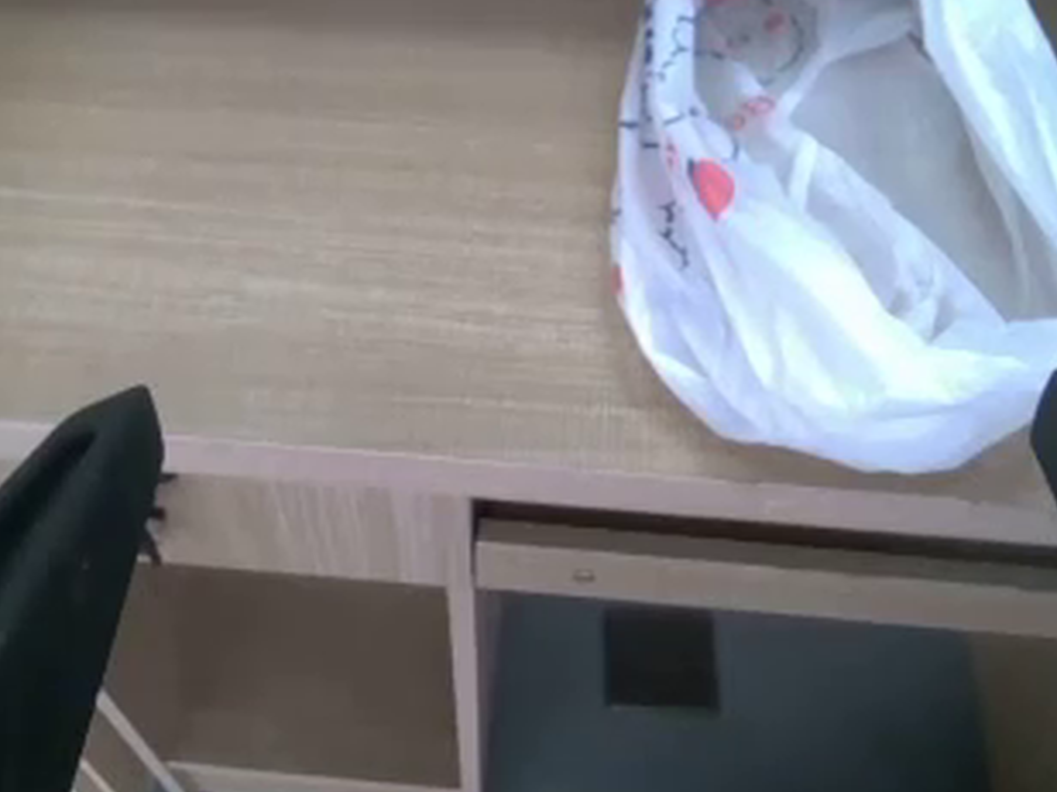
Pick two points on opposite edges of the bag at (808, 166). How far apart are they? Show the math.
Physical size ≈ 20.1 cm
Opposite edges: (613, 252), (1053, 60)
Size in pixels = √((1053 - 613)² + (252 - 60)²) = 480 px
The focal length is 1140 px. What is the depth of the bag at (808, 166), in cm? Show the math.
Distance = focal length · physical size / size in pixels = 1140 · 20.1 / 480 = 47.7 cm
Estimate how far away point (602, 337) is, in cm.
48.7
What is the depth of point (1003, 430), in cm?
41.8
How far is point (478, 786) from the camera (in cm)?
92.0
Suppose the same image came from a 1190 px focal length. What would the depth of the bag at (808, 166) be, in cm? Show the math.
Distance = focal length · physical size / size in pixels = 1190 · 20.1 / 480 = 49.8 cm
